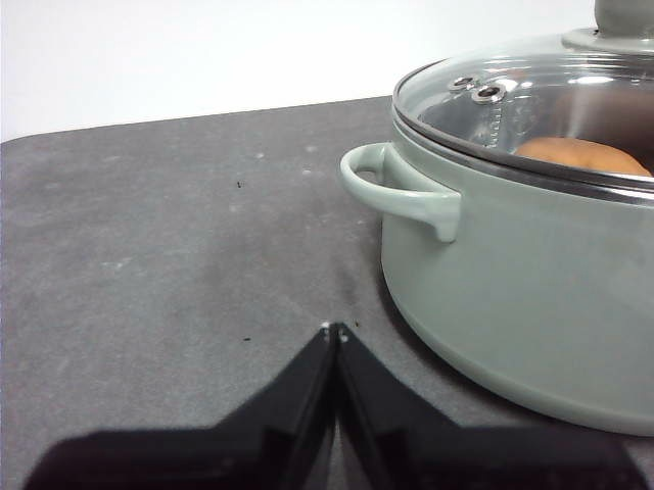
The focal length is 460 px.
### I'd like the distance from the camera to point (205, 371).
The z-distance from the camera to point (205, 371) is 27.9 centimetres.

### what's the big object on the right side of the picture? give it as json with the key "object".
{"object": "pot with a glass lid"}

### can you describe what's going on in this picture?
a pale grey-green pot with a clear glass lid sits on a dark grey surface, and something rounded and orange-brown shows through the lid. the dark tips of a gripper poke in at the bottom, and the background is plain white. the rest of the surface is mostly empty.

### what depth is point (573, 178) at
From where the picture was taken, point (573, 178) is about 16.5 centimetres away.

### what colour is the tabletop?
the tabletop is dark grey.

